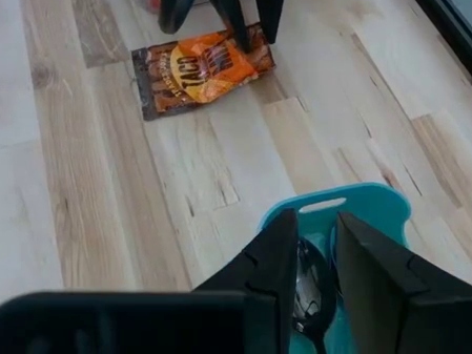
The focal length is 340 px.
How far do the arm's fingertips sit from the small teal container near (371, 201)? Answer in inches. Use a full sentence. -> The separation between the fingertips and the small teal container measures 5.1 in.
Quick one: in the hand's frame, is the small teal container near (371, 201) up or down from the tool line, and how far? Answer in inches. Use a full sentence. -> The TCP, moving up or down in the end effector's frame to center on the small teal container near (371, 201), needs to go 1.8 in down.
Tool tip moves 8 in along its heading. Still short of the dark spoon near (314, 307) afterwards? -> No.
